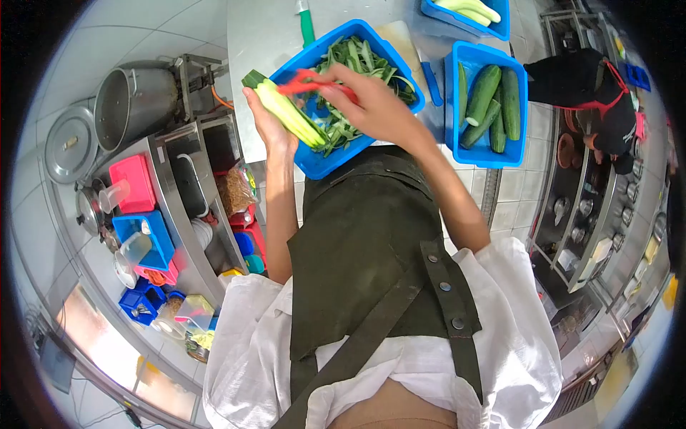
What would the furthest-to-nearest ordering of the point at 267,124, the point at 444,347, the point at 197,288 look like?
the point at 197,288
the point at 267,124
the point at 444,347

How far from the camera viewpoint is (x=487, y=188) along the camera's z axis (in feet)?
5.680

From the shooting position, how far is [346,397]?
0.135 m

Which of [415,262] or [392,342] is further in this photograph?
[415,262]

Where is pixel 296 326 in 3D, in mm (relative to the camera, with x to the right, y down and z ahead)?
(-56, 113, 216)

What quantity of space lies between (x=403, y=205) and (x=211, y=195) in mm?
913

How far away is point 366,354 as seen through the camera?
7.14 inches

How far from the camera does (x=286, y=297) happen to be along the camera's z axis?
10.08 inches

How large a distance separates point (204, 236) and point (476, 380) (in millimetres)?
1162

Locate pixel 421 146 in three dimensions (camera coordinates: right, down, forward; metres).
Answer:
(0.095, -0.100, 0.265)

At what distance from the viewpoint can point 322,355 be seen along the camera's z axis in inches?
7.30

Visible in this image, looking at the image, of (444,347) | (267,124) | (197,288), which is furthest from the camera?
(197,288)

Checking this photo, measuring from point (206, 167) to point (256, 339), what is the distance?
95.0 cm

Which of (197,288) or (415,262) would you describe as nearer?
(415,262)

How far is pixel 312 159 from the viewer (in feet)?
1.593

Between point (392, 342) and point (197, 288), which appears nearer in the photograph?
point (392, 342)

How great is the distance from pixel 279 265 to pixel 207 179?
720 millimetres

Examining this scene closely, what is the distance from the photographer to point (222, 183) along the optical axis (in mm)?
1136

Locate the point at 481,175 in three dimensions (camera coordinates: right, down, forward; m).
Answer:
(1.060, -0.377, 1.484)

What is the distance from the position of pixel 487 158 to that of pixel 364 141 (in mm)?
354

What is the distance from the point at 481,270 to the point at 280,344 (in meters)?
0.268

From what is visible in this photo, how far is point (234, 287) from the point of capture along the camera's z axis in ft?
1.081

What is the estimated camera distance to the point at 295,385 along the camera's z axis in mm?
164
